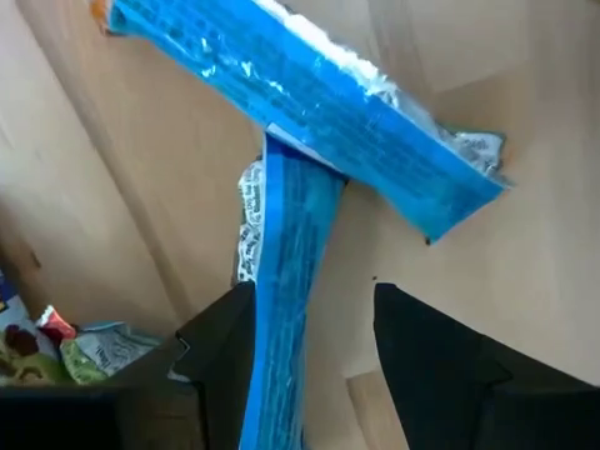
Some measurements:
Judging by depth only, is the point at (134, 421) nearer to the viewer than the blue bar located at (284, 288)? Yes.
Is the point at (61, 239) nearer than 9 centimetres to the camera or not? No.
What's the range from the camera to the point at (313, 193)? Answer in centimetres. 11.7 centimetres.
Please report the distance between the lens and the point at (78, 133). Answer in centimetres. 12.5 centimetres.
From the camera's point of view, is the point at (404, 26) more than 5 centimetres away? Yes.
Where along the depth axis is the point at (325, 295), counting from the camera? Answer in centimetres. 14.9 centimetres.
